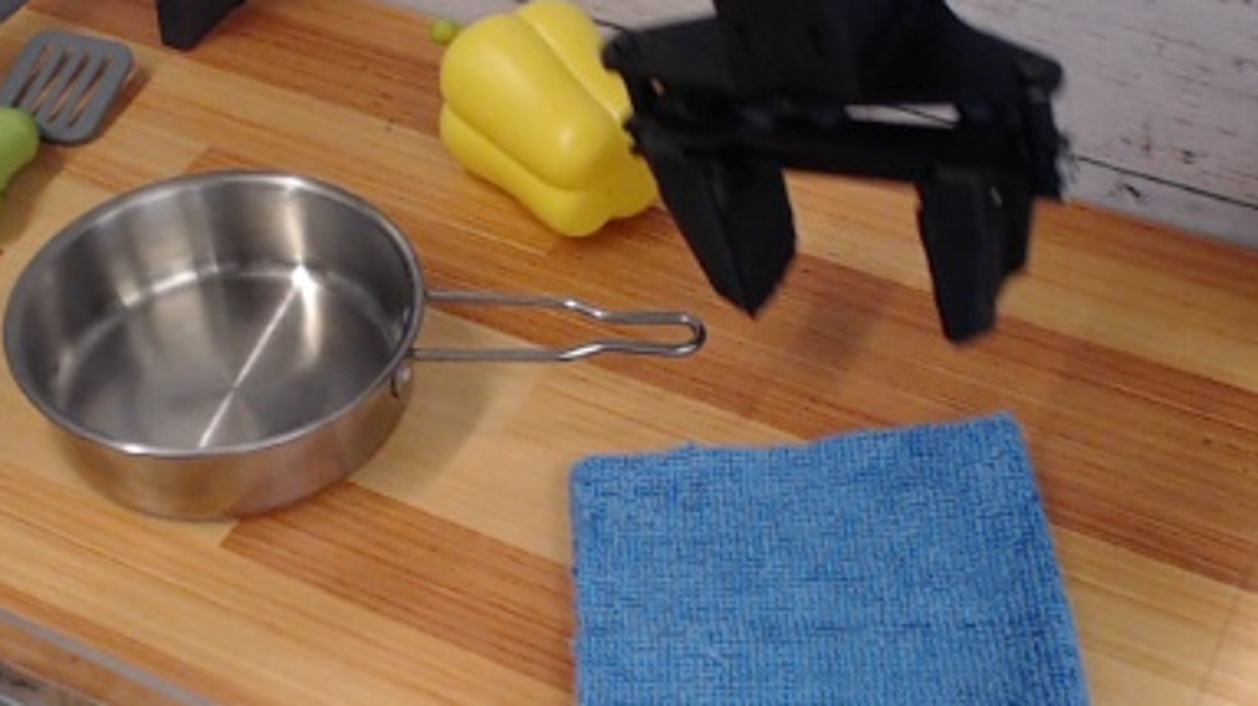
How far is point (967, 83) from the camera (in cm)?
39.2
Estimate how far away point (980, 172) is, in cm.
39.5
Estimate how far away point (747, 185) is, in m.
0.45
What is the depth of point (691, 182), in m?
0.43
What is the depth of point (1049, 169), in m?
0.40
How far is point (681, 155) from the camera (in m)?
0.43
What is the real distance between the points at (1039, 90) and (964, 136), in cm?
2.0
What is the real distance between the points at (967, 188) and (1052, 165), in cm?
1.7
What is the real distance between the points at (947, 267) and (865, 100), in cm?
4.2
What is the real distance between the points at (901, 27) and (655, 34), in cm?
5.5
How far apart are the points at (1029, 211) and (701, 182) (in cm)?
7.0
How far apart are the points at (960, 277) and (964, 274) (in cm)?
0.1
